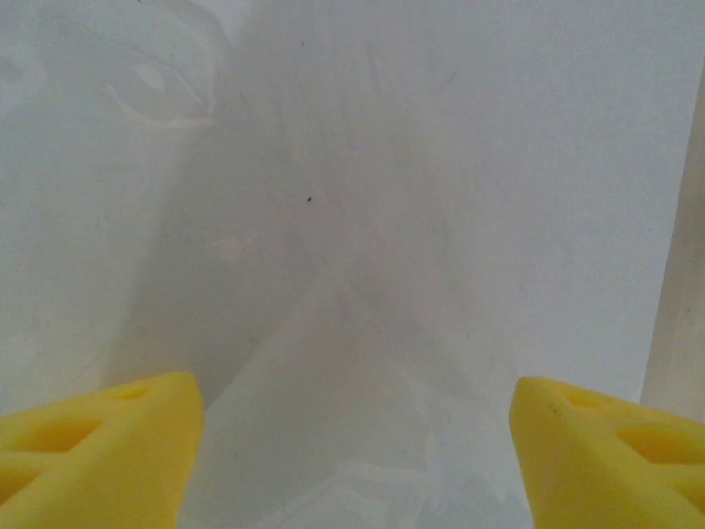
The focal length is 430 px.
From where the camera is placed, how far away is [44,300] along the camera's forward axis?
0.267 ft

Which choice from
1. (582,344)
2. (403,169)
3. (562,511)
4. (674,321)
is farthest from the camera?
(674,321)

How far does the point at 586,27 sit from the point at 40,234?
0.172m

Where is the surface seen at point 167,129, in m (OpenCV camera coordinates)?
(-0.039, -0.028, 0.091)

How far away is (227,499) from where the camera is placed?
0.314 ft

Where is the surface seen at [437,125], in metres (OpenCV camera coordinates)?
(0.024, -0.038, 0.121)

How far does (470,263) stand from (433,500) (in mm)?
68

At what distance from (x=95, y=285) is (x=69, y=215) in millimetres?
14

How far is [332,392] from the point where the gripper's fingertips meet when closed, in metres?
0.013

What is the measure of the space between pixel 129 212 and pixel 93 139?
0.016m

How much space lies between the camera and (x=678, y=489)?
0.182 feet

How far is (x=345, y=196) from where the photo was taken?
0.108 meters

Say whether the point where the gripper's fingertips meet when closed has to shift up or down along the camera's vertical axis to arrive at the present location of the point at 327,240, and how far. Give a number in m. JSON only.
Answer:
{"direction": "up", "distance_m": 0.035}

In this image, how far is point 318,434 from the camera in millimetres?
105

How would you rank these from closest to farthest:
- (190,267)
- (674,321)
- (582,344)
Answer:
(190,267) < (582,344) < (674,321)

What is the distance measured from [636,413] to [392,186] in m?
0.072

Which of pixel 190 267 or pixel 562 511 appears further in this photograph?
pixel 190 267

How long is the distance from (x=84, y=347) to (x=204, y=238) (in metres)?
0.032

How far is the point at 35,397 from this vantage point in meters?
0.081

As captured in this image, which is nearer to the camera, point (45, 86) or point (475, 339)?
point (45, 86)

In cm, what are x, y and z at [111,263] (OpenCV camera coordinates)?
(-4.8, 0.0, 8.6)

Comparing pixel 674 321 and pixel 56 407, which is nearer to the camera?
pixel 56 407

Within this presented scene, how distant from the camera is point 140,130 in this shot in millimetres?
88

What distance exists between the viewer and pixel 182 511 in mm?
92

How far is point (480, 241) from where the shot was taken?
0.416 ft

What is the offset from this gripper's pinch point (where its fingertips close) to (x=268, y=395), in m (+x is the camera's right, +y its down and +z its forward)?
(-0.020, 0.001, 0.005)

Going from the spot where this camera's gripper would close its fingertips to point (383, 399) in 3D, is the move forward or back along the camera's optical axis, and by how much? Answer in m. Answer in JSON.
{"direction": "forward", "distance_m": 0.018}
